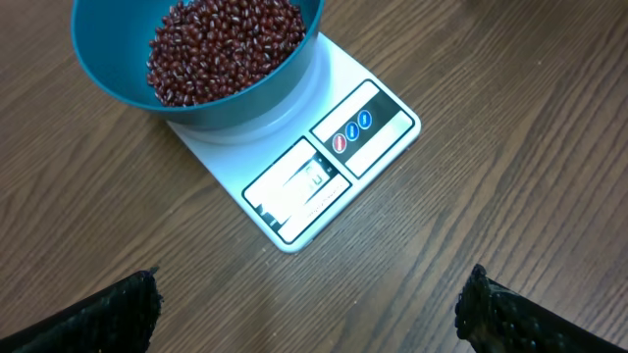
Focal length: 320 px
Determine the axial distance between the fingertips and the bowl seen at [114, 24].
=> About 18.4 cm, forward only.
how far forward must the claw go to be level with the scale seen at [297, 161]
=> Around 15.9 cm to go.
What move in the plane normal to the approach direction makes the tool tip face the bowl seen at [114, 24] head-on?
=> Just 14.6 cm to the left and 7.2 cm up.
how far left-right is the scale seen at [297, 161] relative to the hand
=> Close to 1.3 cm to the left.
